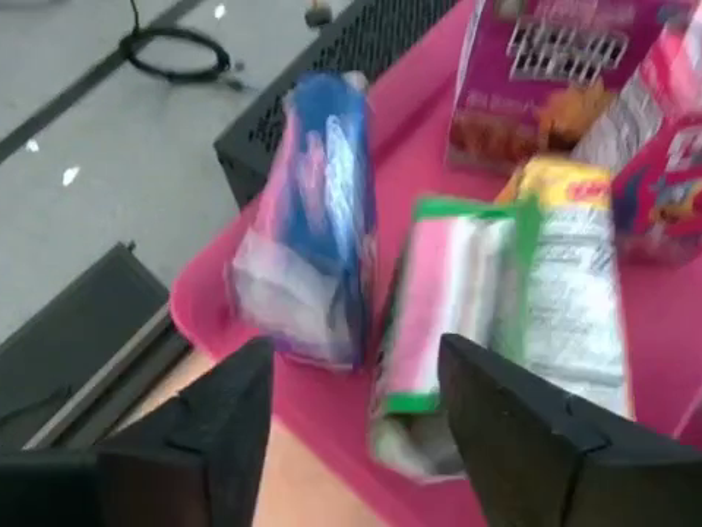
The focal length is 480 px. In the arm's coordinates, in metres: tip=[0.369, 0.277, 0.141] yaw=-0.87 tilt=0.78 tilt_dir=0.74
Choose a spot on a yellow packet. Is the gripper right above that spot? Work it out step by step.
Yellow packet: at (563, 185)
Spot straight below the gripper: (342, 423)
Offset right in the picture ≈ 0.088 m
Offset up in the picture ≈ 0.078 m
Picture right, in the arm's axes = (cos(yaw), sin(yaw)) = (cos(-0.87), sin(-0.87)) = (0.645, -0.764)
Picture up, in the arm's axes = (-sin(yaw), cos(yaw)) = (0.764, 0.645)
Move = offset right × picture right + offset up × picture up = 0.088 × (0.645, -0.764) + 0.078 × (0.764, 0.645) = (0.116, -0.017) m
New position = tip + move = (0.369, 0.277) + (0.116, -0.017) = (0.485, 0.260) m
Distance to move = √(0.116² + (-0.017)²) = 0.117 m
Lined up (within 0.02 m)? 0.117 ≥ 0.02, so no
